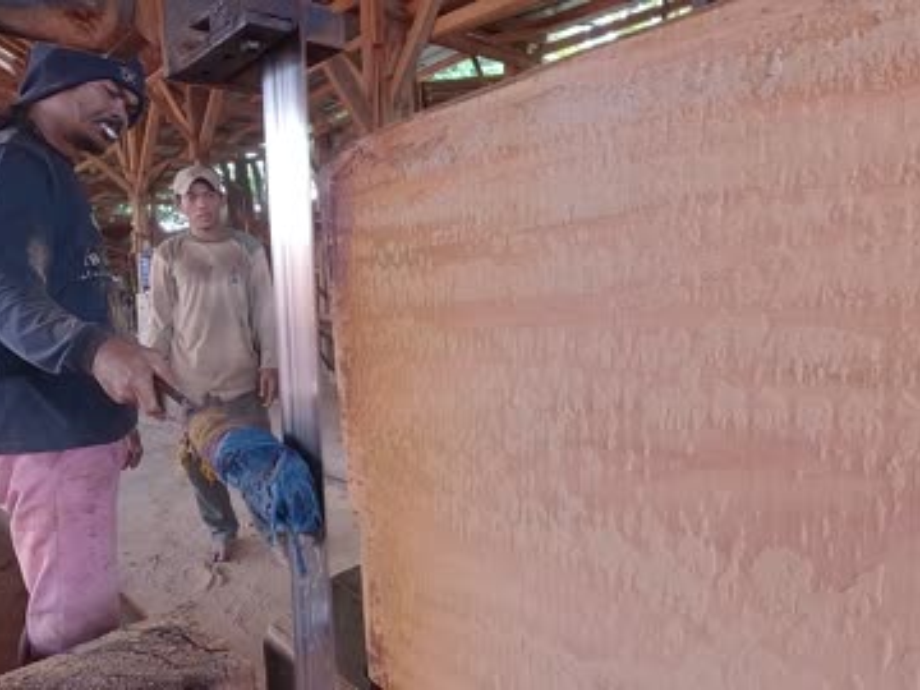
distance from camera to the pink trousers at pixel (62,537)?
6.6 ft

